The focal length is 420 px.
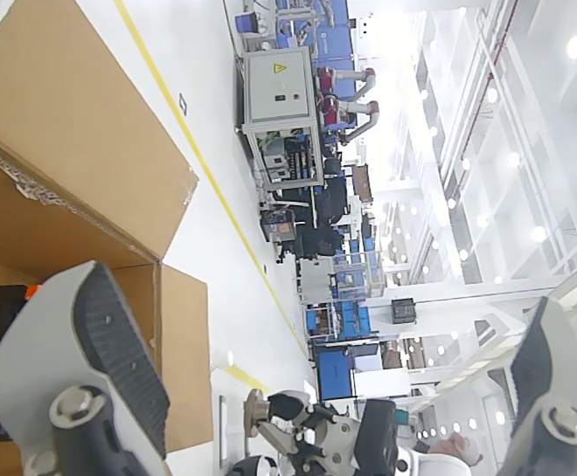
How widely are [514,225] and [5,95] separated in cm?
687.7

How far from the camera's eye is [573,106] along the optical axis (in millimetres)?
4783

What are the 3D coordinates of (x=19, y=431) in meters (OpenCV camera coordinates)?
(-0.059, 0.042, 0.092)

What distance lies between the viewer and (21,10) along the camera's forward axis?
0.981 ft

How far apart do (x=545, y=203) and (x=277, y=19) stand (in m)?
4.196

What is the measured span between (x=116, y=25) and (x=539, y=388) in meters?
2.510

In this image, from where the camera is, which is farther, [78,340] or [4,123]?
[4,123]

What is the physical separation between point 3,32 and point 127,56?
87.13 inches

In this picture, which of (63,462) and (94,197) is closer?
(63,462)

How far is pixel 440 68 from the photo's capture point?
7.116m

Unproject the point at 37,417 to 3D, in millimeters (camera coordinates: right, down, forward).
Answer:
(-55, 39, 92)

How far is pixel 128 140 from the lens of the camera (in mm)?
419

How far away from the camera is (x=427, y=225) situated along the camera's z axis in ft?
23.887

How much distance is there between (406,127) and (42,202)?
7.616m

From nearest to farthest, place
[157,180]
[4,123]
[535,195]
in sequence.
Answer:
[4,123] → [157,180] → [535,195]

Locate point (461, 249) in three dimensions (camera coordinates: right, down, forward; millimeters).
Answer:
(3010, 180, 7041)

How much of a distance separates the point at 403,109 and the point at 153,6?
5.458m

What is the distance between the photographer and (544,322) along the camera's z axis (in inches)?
4.09

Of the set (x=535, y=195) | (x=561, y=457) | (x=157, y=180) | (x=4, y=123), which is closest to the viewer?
(x=561, y=457)

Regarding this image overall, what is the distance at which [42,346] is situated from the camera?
0.098 metres

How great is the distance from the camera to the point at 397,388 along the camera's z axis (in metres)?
6.661

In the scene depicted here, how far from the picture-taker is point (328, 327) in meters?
6.727
